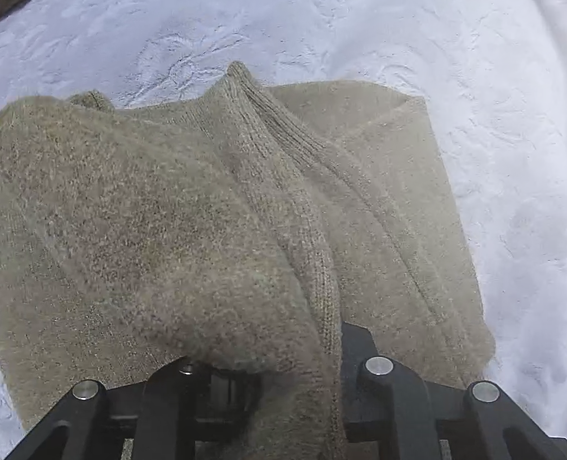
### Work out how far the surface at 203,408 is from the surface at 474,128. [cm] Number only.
21.0

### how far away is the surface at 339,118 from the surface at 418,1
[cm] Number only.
14.4

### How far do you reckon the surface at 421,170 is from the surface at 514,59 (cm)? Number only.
16.3

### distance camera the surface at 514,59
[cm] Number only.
20.5

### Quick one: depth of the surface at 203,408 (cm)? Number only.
7.1

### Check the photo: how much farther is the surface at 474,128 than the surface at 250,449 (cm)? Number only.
12.1

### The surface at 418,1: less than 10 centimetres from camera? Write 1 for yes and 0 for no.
0

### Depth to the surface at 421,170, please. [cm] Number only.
15.4

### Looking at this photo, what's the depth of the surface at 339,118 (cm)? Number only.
17.1

